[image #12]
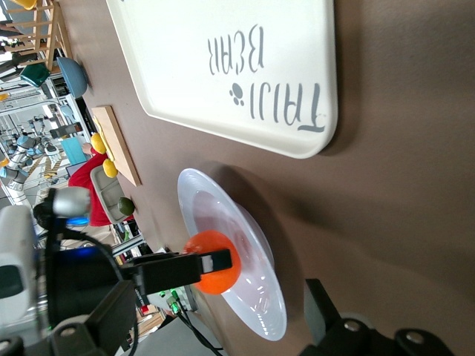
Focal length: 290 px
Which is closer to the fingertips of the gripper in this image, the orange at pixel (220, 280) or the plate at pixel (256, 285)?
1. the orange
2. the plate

1

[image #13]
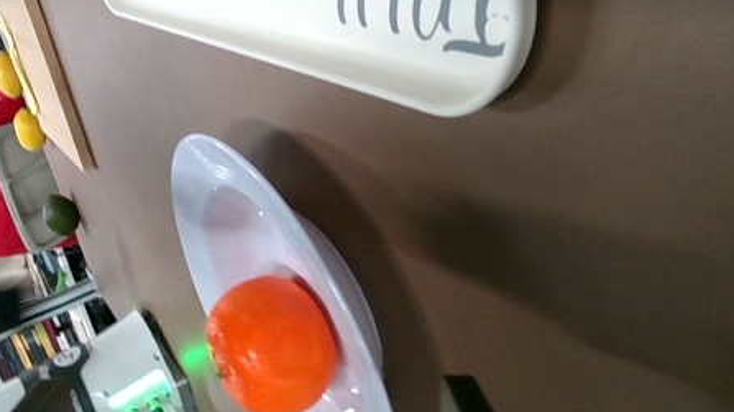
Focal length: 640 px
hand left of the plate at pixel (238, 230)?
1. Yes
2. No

2

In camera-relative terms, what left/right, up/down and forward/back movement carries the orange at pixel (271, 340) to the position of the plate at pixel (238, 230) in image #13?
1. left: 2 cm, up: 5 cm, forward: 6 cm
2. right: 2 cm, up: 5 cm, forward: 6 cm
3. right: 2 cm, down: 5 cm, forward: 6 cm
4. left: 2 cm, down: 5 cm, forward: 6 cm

1

